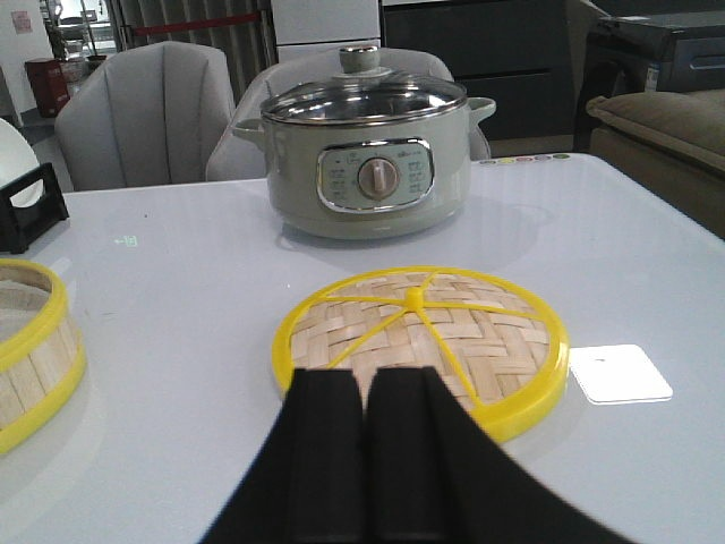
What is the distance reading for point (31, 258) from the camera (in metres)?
0.663

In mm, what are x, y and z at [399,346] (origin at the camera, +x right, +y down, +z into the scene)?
(28, 61, 387)

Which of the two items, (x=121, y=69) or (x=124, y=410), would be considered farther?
(x=121, y=69)

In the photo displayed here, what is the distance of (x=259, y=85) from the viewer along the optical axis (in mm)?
1036

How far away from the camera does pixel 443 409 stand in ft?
0.321

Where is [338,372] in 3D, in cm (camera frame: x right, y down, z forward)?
(-0.4, 2.3, 11.2)

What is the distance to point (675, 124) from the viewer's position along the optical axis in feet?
4.477

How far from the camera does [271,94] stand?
1.028 metres

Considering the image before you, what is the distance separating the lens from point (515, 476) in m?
0.080

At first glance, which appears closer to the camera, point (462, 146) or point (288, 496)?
point (288, 496)

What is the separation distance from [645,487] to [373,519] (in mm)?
295

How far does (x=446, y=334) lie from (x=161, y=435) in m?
0.206

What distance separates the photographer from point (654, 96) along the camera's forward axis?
151.3cm

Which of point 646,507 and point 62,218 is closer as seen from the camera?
point 646,507

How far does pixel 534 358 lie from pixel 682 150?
1.163 m

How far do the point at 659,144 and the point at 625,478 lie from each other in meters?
1.298

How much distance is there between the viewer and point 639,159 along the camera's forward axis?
149.7 centimetres

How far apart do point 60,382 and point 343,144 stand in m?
0.325

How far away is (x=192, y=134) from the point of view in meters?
1.523

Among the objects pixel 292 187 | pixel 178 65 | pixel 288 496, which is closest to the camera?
pixel 288 496

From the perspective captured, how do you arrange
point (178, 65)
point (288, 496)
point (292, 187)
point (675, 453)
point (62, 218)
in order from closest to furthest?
point (288, 496)
point (675, 453)
point (292, 187)
point (62, 218)
point (178, 65)

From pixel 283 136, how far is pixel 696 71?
159.2cm

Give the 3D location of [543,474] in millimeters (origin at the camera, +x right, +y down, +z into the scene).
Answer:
(106, 124, 325)
